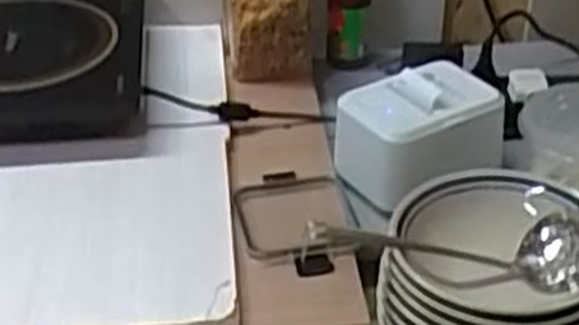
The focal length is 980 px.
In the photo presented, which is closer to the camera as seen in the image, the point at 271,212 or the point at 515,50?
the point at 271,212

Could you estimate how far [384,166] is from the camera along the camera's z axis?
3.201 ft

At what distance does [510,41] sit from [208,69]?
367 mm

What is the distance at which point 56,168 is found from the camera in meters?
0.946

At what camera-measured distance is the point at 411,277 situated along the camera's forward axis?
76.0cm

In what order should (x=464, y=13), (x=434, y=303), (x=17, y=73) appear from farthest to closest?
(x=464, y=13) → (x=17, y=73) → (x=434, y=303)

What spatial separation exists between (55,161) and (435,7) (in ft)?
1.598

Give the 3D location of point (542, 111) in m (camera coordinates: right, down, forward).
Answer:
(0.239, -0.048, 0.921)

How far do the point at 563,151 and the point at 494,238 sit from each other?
13.5 cm

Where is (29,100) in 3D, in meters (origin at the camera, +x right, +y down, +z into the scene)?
(-0.252, -0.061, 0.965)

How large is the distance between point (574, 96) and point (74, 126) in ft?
1.584

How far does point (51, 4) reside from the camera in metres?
1.134

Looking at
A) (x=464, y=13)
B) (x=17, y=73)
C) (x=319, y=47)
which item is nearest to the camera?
(x=17, y=73)

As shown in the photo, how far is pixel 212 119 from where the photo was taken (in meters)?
1.015

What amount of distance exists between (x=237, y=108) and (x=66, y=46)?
0.616ft

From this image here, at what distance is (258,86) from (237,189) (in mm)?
194

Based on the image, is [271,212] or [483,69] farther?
[483,69]

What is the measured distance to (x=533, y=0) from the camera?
46.86 inches

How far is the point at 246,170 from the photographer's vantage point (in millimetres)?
955

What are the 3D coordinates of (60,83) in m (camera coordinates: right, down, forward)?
(-0.223, -0.077, 0.968)

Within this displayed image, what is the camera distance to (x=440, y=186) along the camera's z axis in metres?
0.839

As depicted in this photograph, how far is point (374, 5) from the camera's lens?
112.7cm

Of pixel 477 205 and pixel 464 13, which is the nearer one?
pixel 477 205
